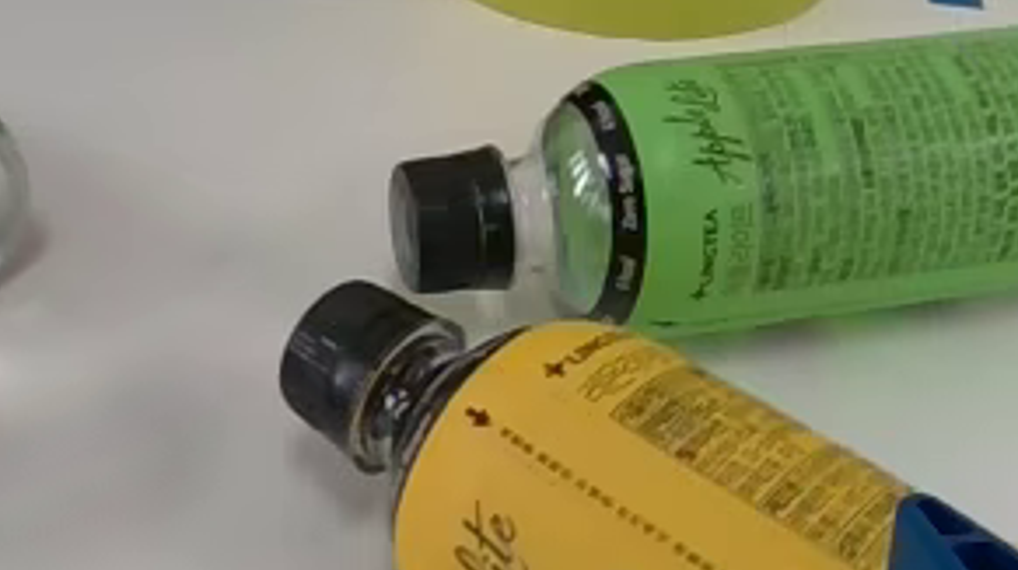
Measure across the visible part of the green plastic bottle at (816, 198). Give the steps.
True size ≈ 5.9 cm
Endpoints: (802, 51), (827, 312)
Size in pixels = √((827 - 802)² + (312 - 51)²) = 262 px
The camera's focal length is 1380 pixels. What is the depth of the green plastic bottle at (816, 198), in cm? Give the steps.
Distance from the camera = focal length × true size / size in pixels = 1380 × 5.9 / 262 = 31.1 cm
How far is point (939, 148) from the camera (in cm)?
29.9
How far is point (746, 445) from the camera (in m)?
0.21
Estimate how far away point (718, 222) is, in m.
0.29
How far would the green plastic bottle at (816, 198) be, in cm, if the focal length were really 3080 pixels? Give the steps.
Distance from the camera = focal length × true size / size in pixels = 3080 × 5.9 / 262 = 69.4 cm
